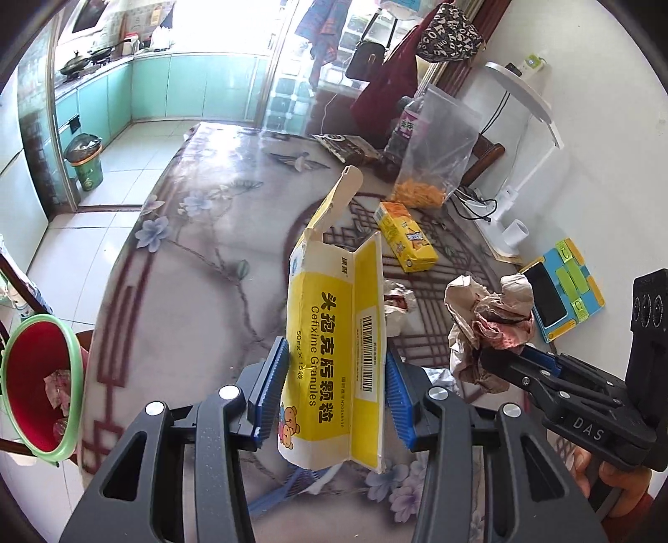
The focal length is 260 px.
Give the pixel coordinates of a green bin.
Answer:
[86, 161]

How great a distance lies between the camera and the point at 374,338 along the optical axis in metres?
0.112

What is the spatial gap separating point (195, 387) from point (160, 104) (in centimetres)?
277.1

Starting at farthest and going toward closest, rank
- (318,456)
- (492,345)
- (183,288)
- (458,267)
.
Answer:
(458,267)
(183,288)
(492,345)
(318,456)

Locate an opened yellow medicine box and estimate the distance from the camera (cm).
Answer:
(330, 334), 12.0 cm

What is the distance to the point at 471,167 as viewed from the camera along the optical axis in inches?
28.85

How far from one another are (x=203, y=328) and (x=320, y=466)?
211 mm

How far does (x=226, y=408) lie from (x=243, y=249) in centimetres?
28.9

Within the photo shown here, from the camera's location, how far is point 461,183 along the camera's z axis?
77.5 cm

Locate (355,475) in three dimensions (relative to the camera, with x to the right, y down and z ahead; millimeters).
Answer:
(21, 204, 213)

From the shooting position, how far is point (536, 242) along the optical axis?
1.851 feet

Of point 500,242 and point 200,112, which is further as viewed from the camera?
point 200,112

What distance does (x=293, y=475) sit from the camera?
19.7 centimetres

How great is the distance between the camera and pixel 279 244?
1.169 ft

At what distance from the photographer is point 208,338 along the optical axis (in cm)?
24.9

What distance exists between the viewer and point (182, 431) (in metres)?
0.061

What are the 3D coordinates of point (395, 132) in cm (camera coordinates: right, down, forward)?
(13.2, -32.3, 48.2)

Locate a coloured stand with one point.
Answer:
(560, 293)

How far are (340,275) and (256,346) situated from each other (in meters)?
0.175

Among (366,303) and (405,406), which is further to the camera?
(366,303)
